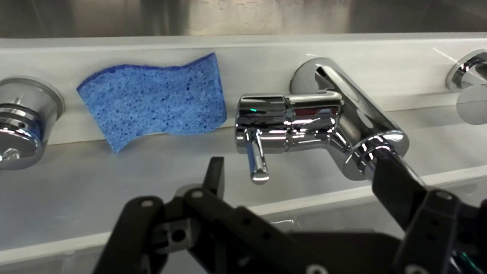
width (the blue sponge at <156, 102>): 6.0 cm
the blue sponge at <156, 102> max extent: 10.4 cm
